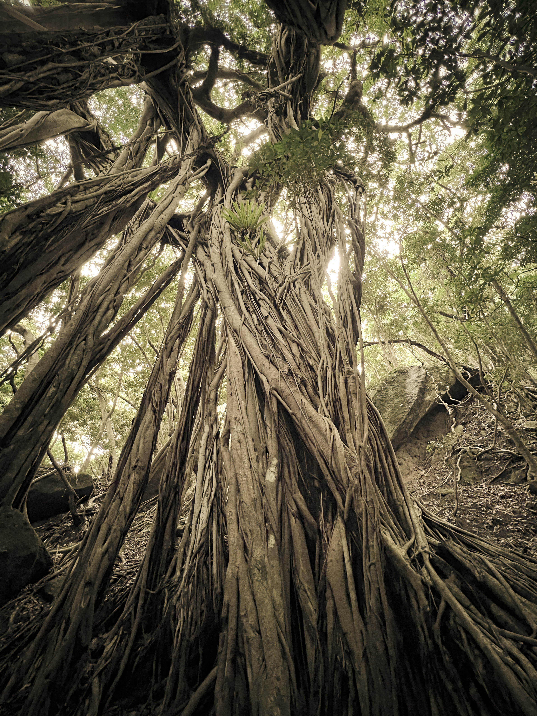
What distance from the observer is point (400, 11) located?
1.72 m

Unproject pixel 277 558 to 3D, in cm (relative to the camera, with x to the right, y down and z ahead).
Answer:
(3, 64, 98)

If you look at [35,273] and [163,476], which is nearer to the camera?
[35,273]

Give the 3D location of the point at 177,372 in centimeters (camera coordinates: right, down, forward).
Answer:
(-108, 18, 366)

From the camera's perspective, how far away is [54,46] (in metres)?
1.14

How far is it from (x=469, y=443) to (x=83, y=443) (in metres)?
7.28

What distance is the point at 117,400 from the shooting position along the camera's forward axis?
23.0 feet

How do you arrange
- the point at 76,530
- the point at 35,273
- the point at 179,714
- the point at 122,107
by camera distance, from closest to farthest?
the point at 179,714 → the point at 35,273 → the point at 76,530 → the point at 122,107

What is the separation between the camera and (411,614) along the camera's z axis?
88 centimetres

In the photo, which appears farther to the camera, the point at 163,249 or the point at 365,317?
the point at 365,317

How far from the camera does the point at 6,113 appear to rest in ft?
6.96

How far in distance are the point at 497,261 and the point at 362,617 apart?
2644mm

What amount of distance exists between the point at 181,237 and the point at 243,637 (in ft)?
7.17

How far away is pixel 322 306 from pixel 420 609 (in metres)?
1.33

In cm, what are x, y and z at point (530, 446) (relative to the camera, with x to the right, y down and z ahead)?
(201, 68, 236)

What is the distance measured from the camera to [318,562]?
3.51 feet

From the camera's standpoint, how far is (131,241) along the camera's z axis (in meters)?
1.69

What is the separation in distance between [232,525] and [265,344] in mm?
776

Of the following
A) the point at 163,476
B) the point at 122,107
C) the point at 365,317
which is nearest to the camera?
the point at 163,476

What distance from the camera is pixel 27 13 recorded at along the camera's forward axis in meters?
1.08

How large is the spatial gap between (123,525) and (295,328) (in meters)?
1.15

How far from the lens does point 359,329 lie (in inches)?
63.3
